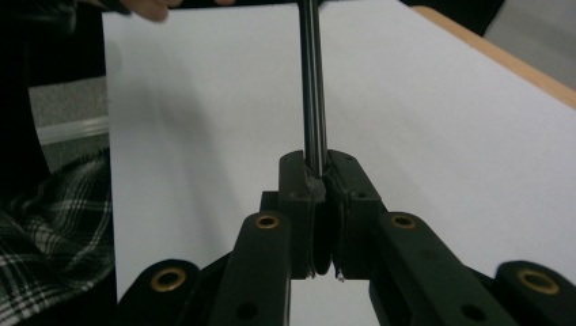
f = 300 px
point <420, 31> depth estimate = 46.8 cm.
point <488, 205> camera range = 24.5 cm.
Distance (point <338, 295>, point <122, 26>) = 41.4 cm.
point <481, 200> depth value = 24.9 cm.
